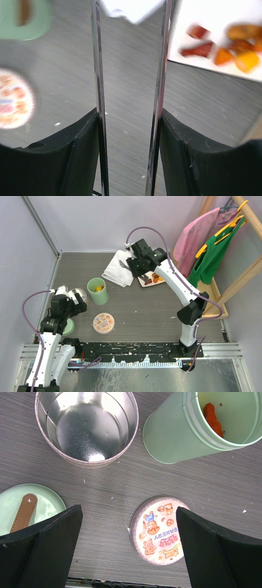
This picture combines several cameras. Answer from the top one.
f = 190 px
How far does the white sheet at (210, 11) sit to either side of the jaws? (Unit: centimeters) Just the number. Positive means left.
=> -14.6
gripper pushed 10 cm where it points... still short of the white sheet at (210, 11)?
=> yes
